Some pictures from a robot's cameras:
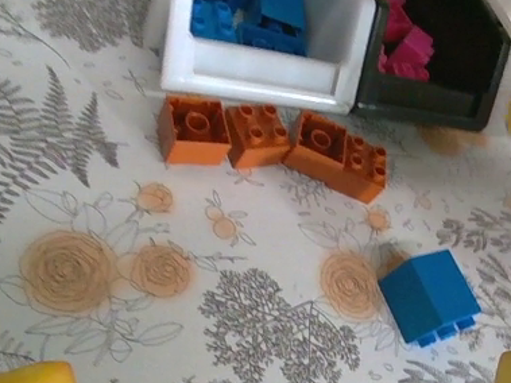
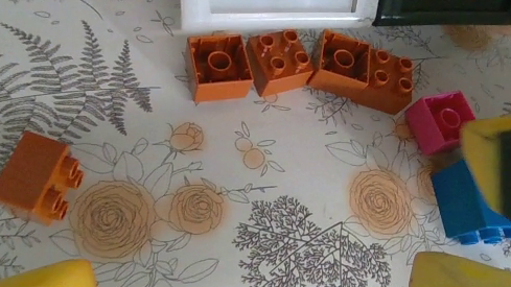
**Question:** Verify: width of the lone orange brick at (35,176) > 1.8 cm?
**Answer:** yes

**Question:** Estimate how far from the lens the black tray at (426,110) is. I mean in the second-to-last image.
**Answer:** 36.0 cm

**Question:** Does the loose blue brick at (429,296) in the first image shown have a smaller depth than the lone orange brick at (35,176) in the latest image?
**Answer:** no

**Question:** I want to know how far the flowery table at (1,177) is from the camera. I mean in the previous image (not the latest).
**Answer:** 23.9 cm

